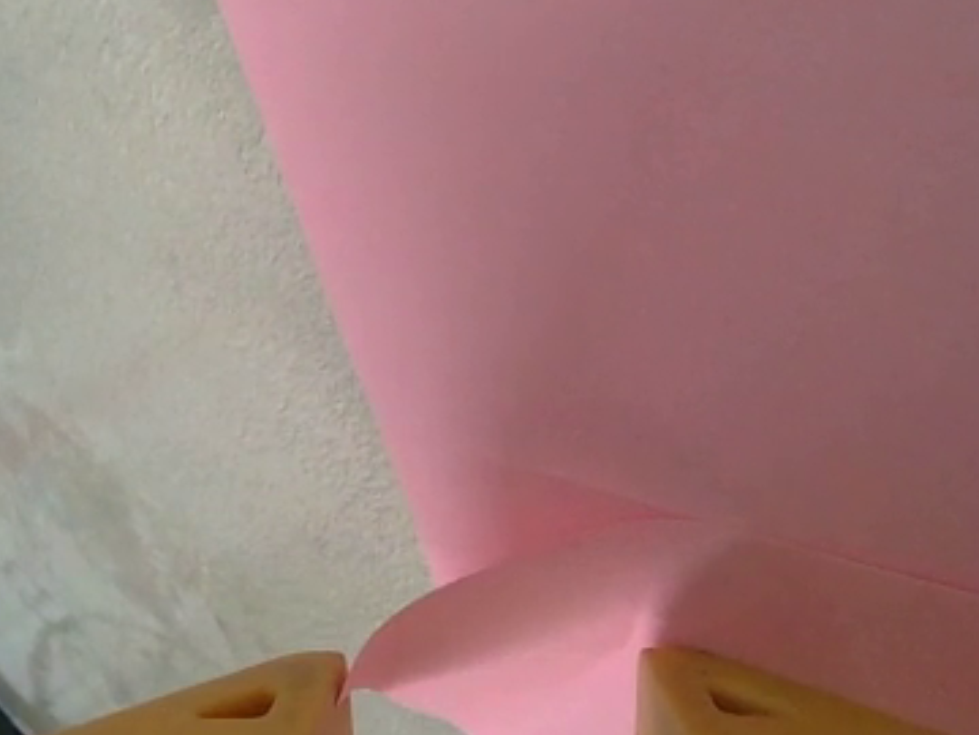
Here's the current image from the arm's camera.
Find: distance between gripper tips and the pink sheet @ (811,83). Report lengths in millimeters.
61 millimeters

